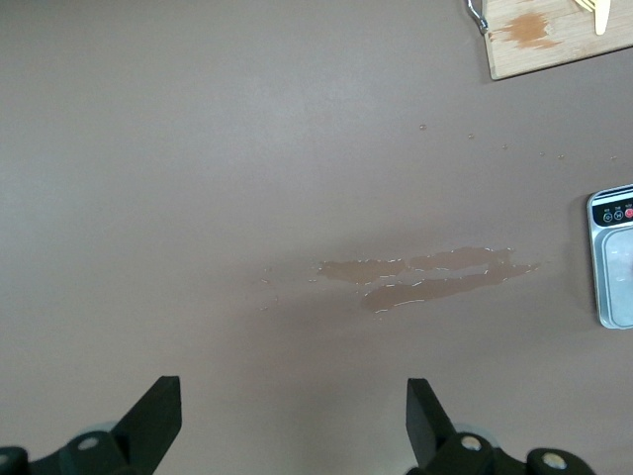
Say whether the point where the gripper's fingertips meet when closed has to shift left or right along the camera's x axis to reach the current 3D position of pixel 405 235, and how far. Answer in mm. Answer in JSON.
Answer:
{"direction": "right", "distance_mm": 133}

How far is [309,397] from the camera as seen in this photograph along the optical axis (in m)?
0.597

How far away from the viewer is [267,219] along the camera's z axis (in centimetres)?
54.6

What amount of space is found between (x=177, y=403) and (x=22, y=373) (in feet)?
2.020

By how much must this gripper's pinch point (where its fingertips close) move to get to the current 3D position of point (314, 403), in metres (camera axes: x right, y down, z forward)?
(0.002, 0.190, 0.434)

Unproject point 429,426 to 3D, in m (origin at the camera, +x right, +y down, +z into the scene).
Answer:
(0.034, 0.057, 0.117)

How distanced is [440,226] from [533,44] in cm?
26.5

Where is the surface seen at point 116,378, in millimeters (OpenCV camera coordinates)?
(-317, 213, 593)

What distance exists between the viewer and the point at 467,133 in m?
0.522

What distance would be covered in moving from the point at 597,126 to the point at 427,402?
1.848 ft

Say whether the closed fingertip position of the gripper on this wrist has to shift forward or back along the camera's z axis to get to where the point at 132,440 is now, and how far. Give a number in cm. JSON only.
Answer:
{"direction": "back", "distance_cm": 5.0}

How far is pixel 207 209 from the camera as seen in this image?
1.782ft

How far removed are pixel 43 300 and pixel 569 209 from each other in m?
0.782

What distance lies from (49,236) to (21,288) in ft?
0.314

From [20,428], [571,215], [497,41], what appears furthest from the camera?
[20,428]

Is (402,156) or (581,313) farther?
(581,313)

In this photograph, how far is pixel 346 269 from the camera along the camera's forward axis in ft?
1.834

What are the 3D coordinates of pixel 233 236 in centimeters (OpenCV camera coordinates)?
(-12.3, -0.8, 55.0)

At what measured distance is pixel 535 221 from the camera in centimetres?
54.4

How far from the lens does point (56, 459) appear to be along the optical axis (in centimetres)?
10.5

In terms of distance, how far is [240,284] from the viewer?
564 millimetres

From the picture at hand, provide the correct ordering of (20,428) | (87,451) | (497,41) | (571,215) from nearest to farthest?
(87,451)
(497,41)
(571,215)
(20,428)

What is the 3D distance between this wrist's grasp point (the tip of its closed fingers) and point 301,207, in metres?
0.394

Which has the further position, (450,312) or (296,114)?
(450,312)

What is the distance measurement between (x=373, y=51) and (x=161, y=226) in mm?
377

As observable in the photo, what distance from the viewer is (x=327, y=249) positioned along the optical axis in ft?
1.815

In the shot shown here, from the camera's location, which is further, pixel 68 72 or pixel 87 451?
pixel 68 72
